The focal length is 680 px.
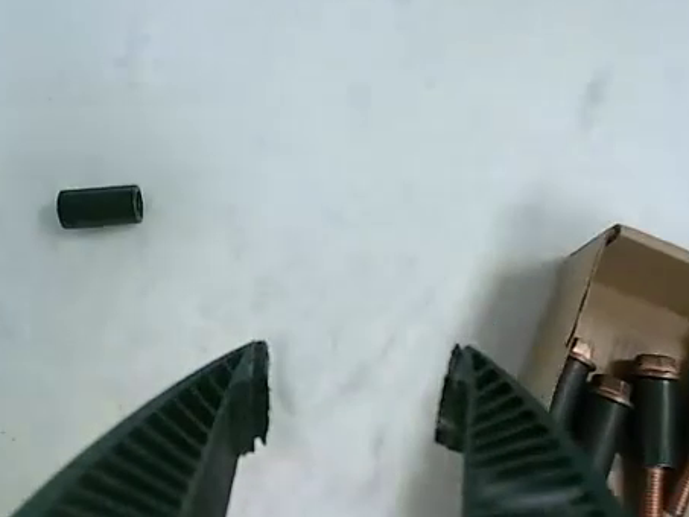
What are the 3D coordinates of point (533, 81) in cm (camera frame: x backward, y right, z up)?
(-33.9, 9.2, 8.6)

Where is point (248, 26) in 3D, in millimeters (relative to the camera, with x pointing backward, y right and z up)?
(-338, -48, 115)

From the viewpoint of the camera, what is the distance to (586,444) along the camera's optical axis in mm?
278

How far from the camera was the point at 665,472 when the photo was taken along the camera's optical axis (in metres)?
0.282

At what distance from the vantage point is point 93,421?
0.282 metres

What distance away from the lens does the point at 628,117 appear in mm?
336

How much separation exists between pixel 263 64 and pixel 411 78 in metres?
0.072

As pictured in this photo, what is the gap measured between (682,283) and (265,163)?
185 millimetres

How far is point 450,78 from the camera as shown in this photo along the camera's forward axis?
13.27 inches

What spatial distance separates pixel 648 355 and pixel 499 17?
6.96 inches

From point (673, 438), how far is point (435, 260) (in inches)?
4.62

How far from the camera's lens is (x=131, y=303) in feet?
0.974

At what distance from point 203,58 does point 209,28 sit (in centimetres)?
1.7

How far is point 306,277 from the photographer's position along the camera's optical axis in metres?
0.305

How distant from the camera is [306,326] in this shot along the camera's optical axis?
0.981ft

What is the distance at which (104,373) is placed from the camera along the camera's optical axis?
0.288m

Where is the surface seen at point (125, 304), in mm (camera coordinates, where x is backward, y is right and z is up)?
(-297, -96, -20)

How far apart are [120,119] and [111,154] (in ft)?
0.060
